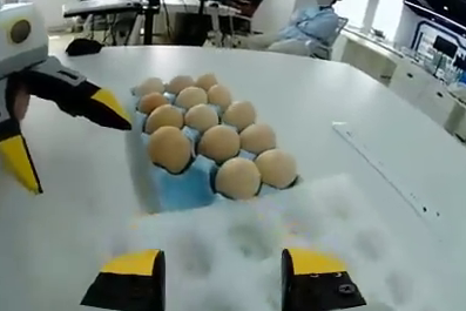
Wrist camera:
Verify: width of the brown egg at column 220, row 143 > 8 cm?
Nope

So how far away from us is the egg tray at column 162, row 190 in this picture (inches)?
Roughly 8.2 in

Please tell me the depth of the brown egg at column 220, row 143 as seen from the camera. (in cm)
Roughly 24.9 cm

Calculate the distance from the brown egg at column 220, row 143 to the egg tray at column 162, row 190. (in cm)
Roughly 7.6 cm

